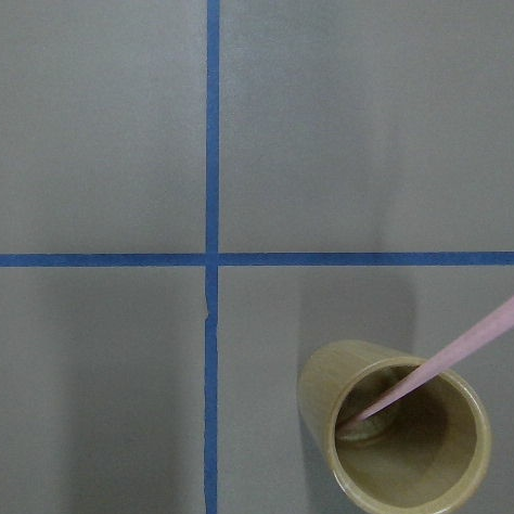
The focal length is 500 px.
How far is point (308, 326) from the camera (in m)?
0.38
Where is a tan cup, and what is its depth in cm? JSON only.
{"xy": [401, 455], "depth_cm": 31.9}
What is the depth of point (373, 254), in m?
0.39
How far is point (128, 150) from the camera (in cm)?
39.9
